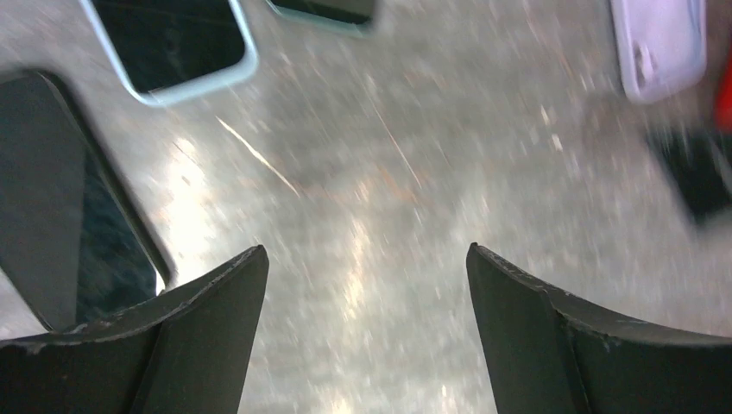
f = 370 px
> In this image, which is closer: the surface at (33, 147) or the surface at (609, 376)?
the surface at (609, 376)
> Nearer to camera: the surface at (614, 68), or the surface at (505, 384)?
the surface at (505, 384)
> Which of the surface at (329, 33) and the surface at (193, 373) is the camera farther from?
the surface at (329, 33)
> Distance of the surface at (476, 342) from the lens?
about 13 inches
